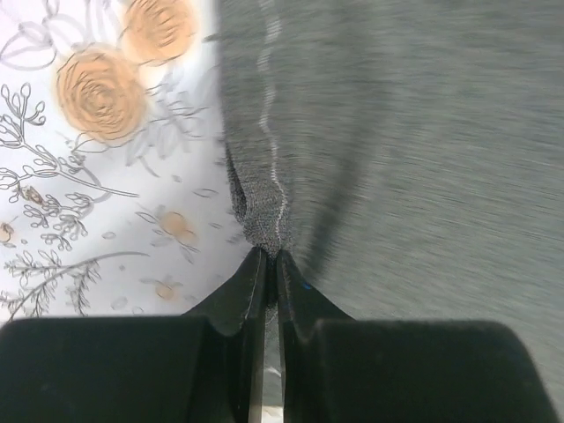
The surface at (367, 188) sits 16.2 centimeters from the camera.
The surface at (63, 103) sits 15.3 centimeters from the camera.
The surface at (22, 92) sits 15.2 centimeters from the camera.
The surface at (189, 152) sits 15.9 centimeters from the camera.
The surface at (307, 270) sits 18.2 centimeters from the camera.
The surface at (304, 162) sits 16.4 centimeters from the camera.
